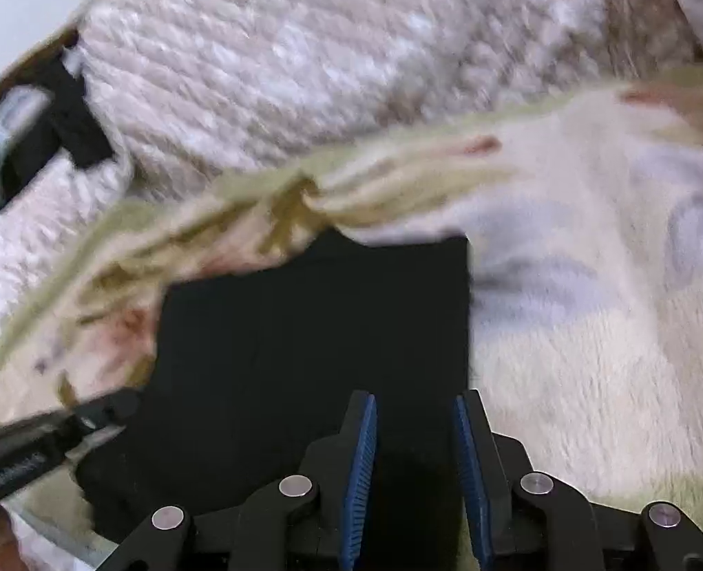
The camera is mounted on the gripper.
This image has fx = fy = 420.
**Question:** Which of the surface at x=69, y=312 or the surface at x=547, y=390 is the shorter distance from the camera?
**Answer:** The surface at x=547, y=390

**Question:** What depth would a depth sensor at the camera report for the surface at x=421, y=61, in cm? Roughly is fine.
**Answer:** 44 centimetres

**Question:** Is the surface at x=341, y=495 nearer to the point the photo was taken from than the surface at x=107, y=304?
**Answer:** Yep

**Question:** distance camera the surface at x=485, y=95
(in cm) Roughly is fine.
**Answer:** 45 centimetres

